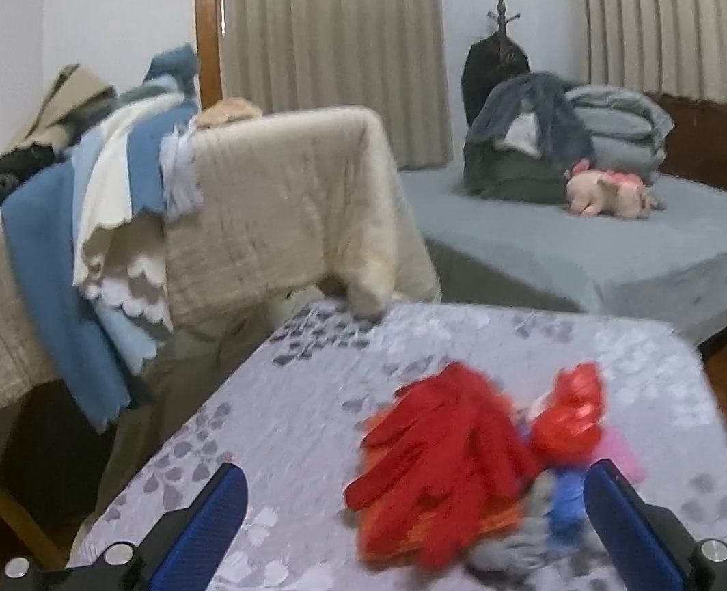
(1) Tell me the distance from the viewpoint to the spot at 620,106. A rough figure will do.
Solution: 127 cm.
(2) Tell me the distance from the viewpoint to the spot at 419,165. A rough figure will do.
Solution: 282 cm.
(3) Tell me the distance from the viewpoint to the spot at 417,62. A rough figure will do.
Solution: 253 cm.
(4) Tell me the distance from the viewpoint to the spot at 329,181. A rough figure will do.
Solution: 62 cm.
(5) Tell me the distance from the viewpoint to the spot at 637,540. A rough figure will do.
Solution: 7 cm.
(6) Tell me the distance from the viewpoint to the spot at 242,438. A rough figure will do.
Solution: 40 cm.
